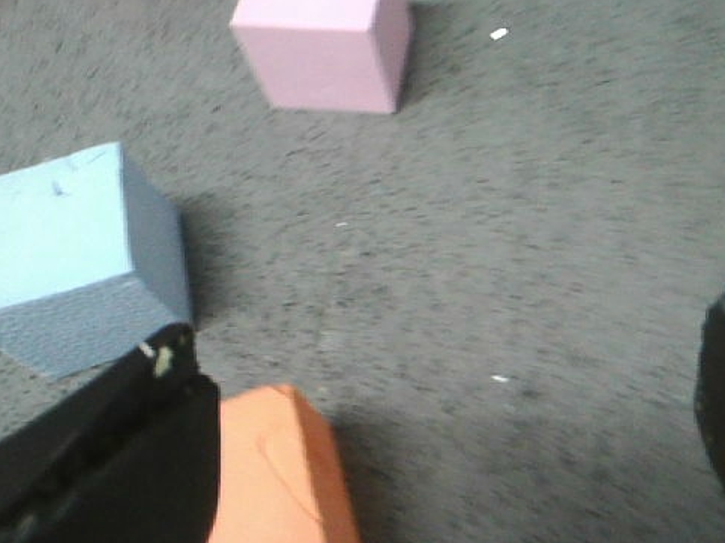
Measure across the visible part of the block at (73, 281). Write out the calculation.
Physical size ≈ 8.3 cm
Endpoints: (38, 165), (98, 363)
Apparent size = √((98 − 38)² + (363 − 165)²) = 207 px
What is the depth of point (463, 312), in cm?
30.4
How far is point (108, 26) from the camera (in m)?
0.420
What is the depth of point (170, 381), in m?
0.100
